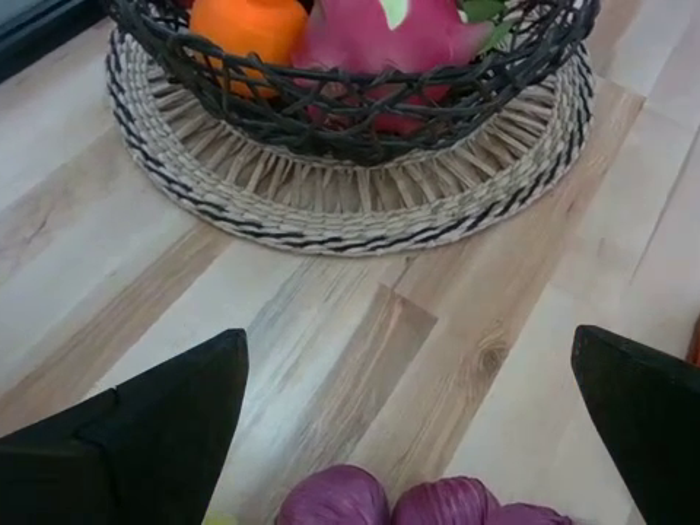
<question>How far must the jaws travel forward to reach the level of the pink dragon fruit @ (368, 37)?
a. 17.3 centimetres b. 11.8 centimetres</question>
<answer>a</answer>
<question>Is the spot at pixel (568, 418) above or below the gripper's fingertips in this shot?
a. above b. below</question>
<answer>b</answer>
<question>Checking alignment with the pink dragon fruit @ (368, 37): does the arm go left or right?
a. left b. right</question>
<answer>a</answer>
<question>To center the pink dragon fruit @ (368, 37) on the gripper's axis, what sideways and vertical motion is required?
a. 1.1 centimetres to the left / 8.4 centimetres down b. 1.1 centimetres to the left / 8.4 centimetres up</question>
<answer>b</answer>
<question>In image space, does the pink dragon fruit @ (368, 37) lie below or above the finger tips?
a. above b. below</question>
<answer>a</answer>
